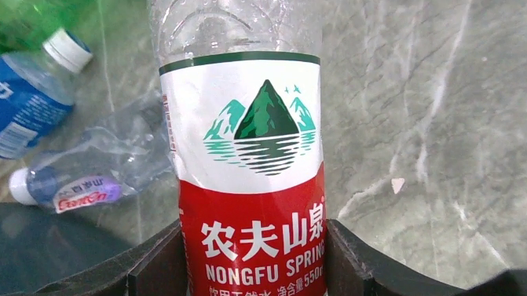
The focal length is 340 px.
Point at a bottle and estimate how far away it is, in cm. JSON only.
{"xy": [238, 44], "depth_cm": 9.7}
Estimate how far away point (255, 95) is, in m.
0.099
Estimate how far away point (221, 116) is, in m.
0.100
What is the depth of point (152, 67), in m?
0.272
